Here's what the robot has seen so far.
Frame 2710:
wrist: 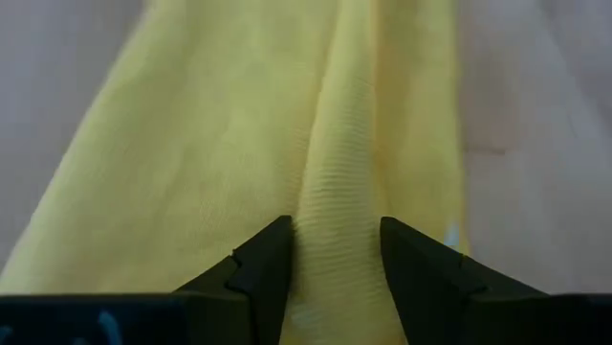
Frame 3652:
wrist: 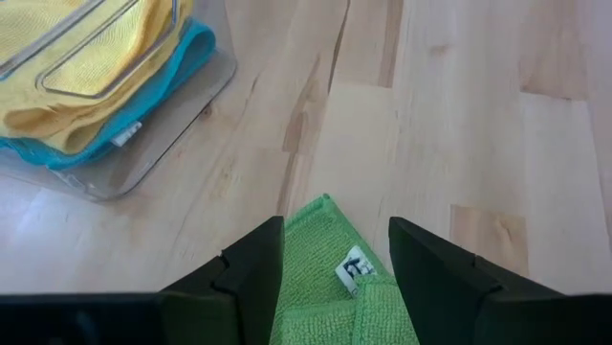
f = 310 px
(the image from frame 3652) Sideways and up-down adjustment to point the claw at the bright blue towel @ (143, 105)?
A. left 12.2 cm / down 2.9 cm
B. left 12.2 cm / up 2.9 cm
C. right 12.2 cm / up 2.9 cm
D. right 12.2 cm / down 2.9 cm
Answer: B
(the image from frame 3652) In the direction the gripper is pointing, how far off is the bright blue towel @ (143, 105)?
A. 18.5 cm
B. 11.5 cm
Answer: B
